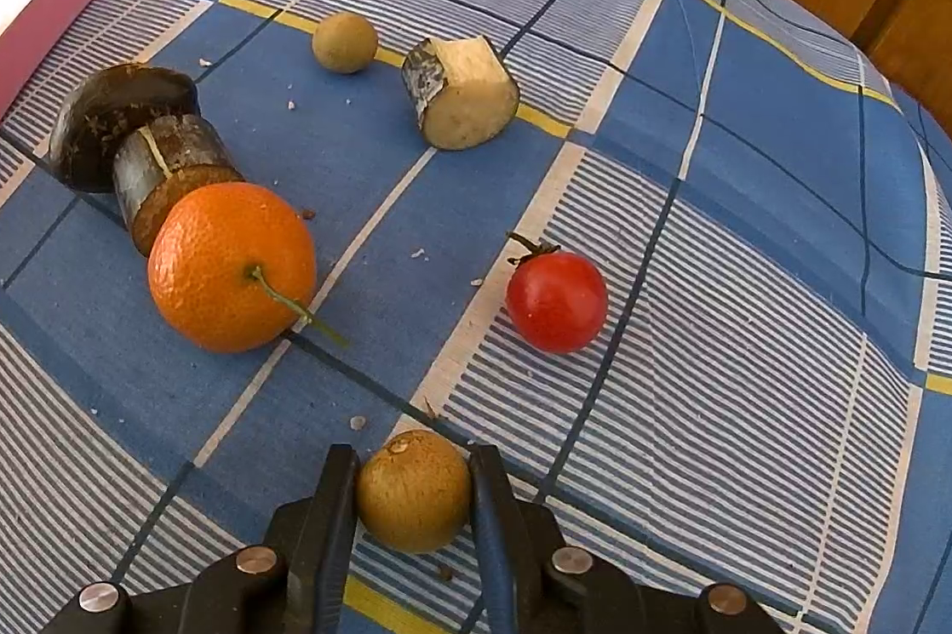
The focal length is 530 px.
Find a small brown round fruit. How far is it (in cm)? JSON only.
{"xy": [415, 481], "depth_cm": 10.5}
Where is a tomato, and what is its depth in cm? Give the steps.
Pixel: (558, 293)
Endpoints: (551, 351), (562, 250)
Size in pixels = √((562 - 551)² + (351 - 250)²) = 102 px
Real size ≈ 2.6 cm
Distance from the camera = focal length · real size / size in pixels = 530 · 2.6 / 102 = 13.5 cm
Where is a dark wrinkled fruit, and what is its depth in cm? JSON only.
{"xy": [117, 101], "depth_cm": 12.0}
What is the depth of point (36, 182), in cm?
15.4
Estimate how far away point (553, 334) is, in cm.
12.6
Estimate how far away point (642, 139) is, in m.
0.168
